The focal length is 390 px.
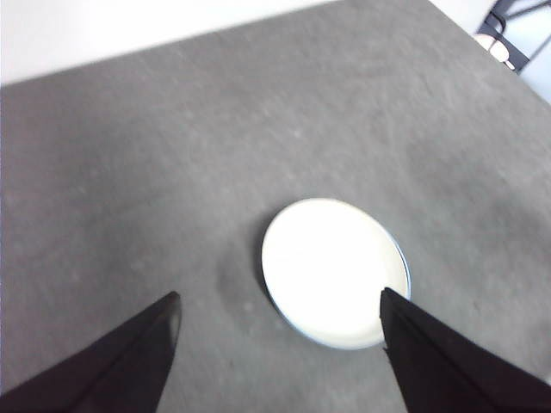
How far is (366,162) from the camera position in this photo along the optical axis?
0.656 m

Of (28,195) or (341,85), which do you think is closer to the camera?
(28,195)

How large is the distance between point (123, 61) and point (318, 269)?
0.473 m

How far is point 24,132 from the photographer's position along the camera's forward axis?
21.75 inches

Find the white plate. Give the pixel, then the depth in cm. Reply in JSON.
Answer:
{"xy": [331, 271], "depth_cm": 53.5}

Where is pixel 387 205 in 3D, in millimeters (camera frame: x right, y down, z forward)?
(167, -3, 618)

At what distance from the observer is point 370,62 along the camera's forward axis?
0.796 meters

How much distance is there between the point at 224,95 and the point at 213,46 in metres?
0.122

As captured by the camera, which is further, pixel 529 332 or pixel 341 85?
pixel 341 85

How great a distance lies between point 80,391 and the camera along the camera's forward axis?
0.073 meters

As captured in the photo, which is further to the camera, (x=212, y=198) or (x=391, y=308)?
(x=212, y=198)

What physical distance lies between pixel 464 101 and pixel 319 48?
310 mm

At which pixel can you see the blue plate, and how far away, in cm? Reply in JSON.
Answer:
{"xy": [405, 268], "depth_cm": 53.9}

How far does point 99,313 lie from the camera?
1.486ft

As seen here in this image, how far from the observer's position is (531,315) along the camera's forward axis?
0.567m

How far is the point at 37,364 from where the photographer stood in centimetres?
41.6

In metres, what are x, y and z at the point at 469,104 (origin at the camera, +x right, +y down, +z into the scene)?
(0.376, -0.206, 0.789)

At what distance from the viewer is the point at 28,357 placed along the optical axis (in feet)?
1.369

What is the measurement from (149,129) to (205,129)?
8.4 cm
